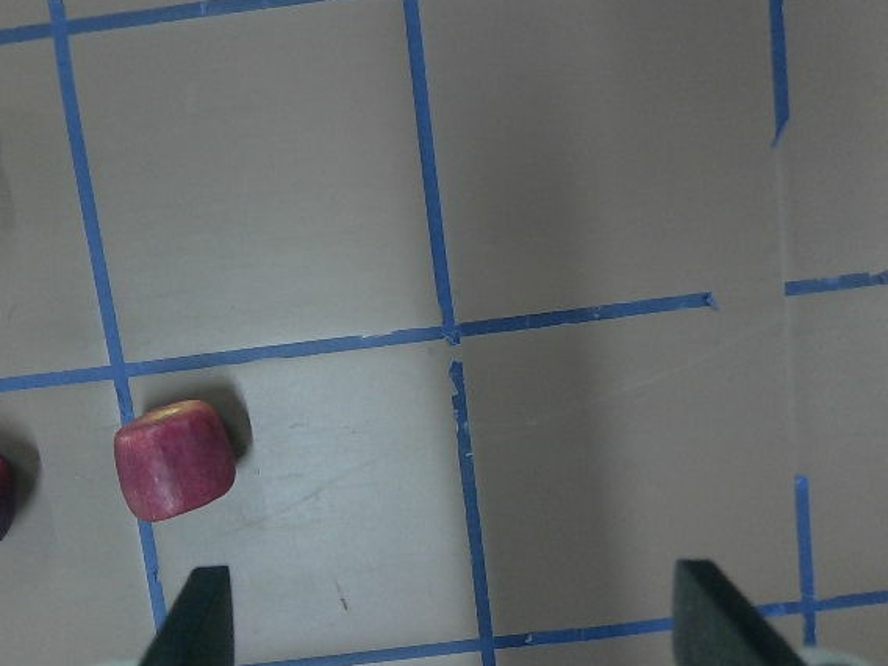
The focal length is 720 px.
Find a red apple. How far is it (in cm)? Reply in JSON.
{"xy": [174, 455], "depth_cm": 46.0}
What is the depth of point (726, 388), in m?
0.52
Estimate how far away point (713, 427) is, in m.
0.52
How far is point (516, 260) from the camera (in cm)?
50.6
